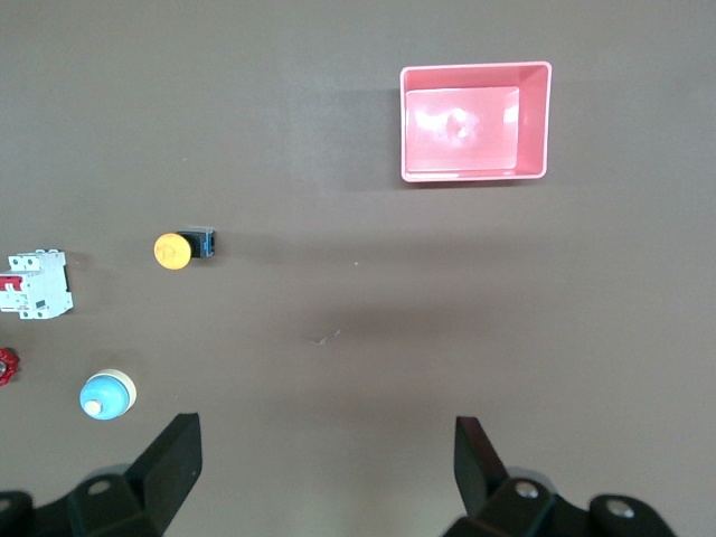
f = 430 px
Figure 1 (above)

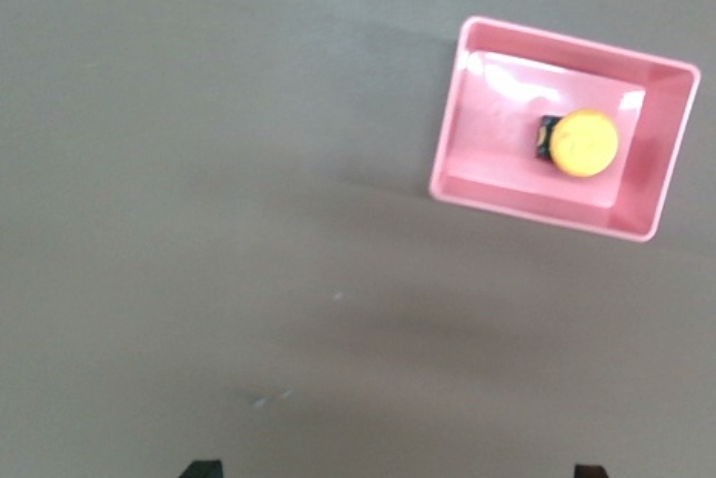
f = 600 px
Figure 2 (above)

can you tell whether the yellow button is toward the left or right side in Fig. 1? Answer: Left
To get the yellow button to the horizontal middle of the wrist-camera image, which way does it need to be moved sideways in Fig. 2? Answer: Left
